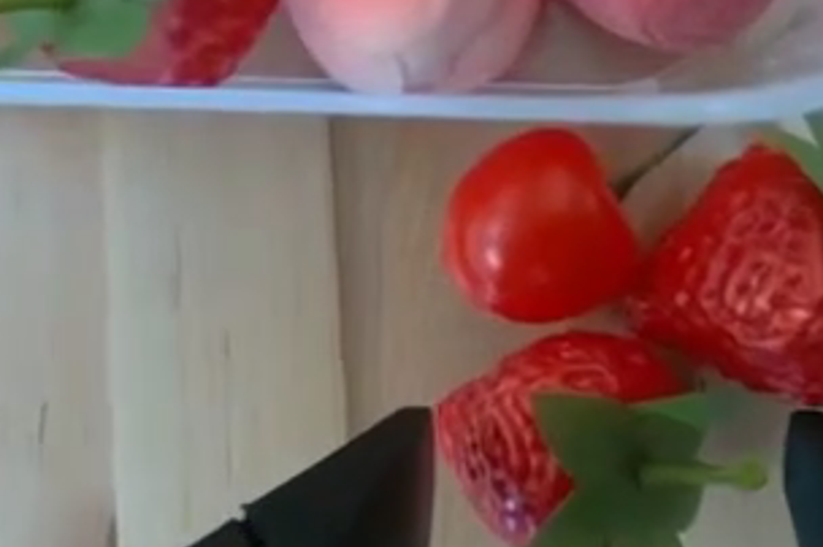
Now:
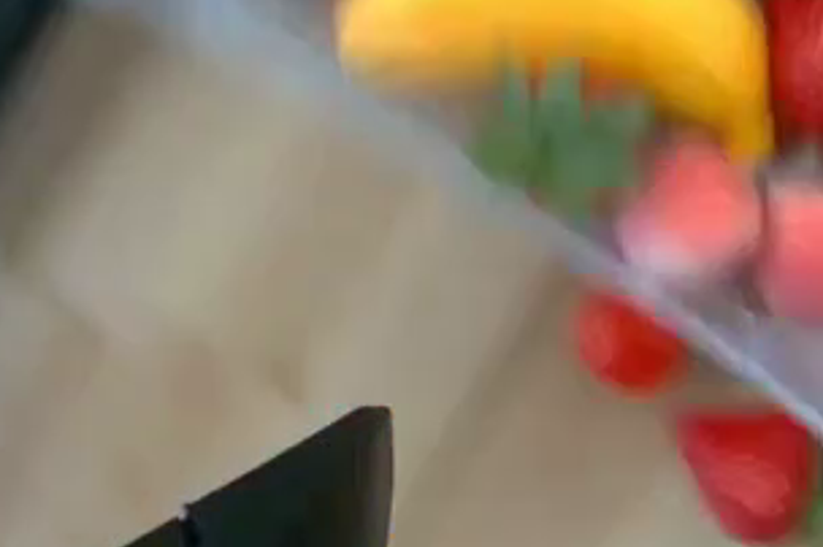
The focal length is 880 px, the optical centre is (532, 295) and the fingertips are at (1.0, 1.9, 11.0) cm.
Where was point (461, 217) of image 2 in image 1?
[155, 123]
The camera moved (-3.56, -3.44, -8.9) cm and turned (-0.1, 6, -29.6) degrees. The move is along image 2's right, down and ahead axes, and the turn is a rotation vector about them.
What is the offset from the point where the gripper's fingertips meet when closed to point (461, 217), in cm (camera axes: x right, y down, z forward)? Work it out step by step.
In image 1: (155, 123)
Lens distortion: small
With the camera's turn undone = (155, 123) rotated by (0.1, -6, 29.6) degrees = (188, -82)
Disparity in y = -82 − 217 = -299 px
Pixels from centre = -82 − 295 = -377 px
Depth = (focal length × move down − pixels from centre × move ahead) / disparity = (880 × (-3.44) − (-377) × (-8.9)) / (-299) = (-3027.2 − 3355.3) / (-299) = -6382.5 / (-299) = 21.3 cm
Right of the camera = (x − centre x) × depth / focal length = (461 − 532) × 21.3 / 880 = -1.7 cm
Down from the camera = (y − centre y) × depth / focal length = (217 − 295) × 21.3 / 880 = -1.9 cm
From the fingertips = (right, down, depth) − fingertips = (-1.7, -1.9, 21.3) − (1.0, 1.9, 11.0) = (-2.7, -3.8, 10.3) cm
Would closing now pinch that exact spot? no
